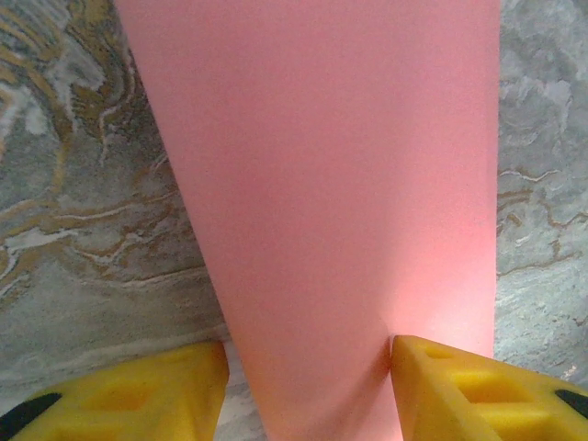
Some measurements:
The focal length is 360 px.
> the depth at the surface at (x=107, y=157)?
68 mm.
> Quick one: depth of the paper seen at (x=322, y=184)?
82 mm.
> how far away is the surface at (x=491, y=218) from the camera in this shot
114 mm.
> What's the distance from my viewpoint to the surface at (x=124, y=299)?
78 mm.
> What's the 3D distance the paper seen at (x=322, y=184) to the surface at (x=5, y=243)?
63 mm.
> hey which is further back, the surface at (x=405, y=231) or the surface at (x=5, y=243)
The surface at (x=405, y=231).
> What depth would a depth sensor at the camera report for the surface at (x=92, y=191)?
69 mm.
